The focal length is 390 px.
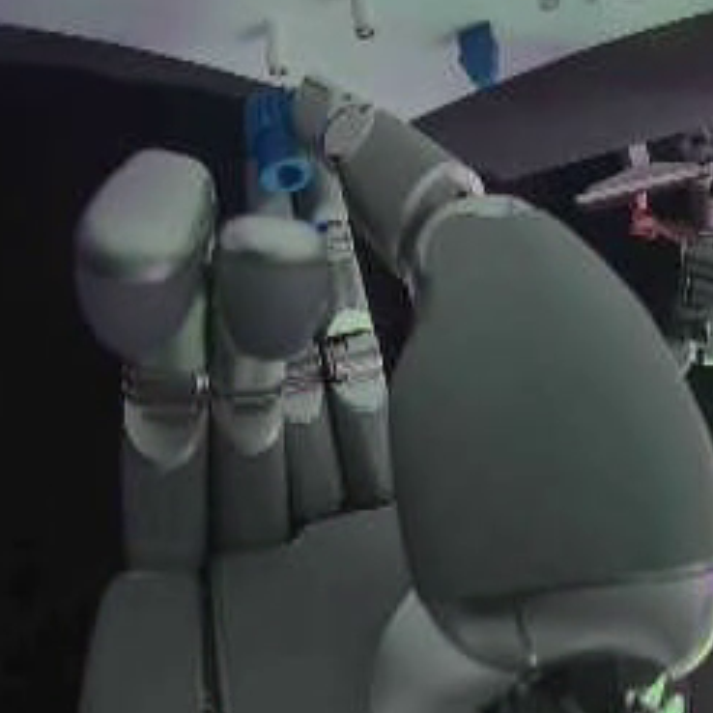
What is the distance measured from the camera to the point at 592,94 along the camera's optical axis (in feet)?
0.849

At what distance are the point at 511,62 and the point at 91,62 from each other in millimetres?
232

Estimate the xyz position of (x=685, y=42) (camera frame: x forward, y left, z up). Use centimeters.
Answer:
(16.0, -21.8, 16.2)

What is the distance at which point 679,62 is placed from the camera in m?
0.190

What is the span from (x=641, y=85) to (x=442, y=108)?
18.5cm

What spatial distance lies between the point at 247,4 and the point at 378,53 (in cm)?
7.9

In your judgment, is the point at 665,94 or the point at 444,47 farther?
the point at 665,94

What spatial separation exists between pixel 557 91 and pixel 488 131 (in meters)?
0.096

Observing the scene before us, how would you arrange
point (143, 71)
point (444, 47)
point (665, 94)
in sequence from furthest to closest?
point (665, 94) > point (444, 47) > point (143, 71)

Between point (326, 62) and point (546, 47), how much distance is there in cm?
13.3

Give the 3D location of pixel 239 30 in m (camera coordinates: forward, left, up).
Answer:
(0.137, 0.054, 0.107)

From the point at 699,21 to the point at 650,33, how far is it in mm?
34

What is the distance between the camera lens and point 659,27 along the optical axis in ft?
0.492

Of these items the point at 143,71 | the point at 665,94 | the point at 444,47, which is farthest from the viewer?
the point at 665,94

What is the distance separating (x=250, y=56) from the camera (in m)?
0.159

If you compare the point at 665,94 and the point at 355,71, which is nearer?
the point at 355,71

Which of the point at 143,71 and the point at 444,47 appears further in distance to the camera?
the point at 444,47

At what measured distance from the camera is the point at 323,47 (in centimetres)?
16.3

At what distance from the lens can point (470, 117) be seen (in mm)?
293

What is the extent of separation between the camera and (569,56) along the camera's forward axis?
19.3cm

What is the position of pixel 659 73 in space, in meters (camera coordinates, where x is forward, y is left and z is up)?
(0.212, -0.241, 0.176)

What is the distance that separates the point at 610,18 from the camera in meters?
0.146

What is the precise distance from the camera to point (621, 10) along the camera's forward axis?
0.438 ft
